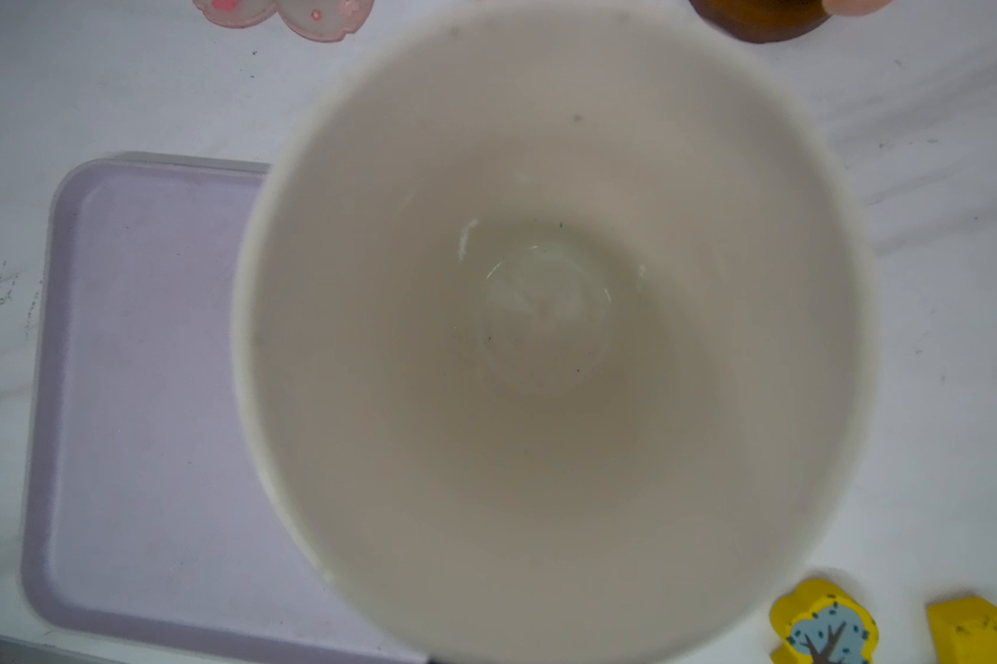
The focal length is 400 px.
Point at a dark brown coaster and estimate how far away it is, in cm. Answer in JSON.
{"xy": [757, 16], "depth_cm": 22.2}
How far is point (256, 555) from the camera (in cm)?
24.5
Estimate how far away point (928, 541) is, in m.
0.23
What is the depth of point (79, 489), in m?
0.25
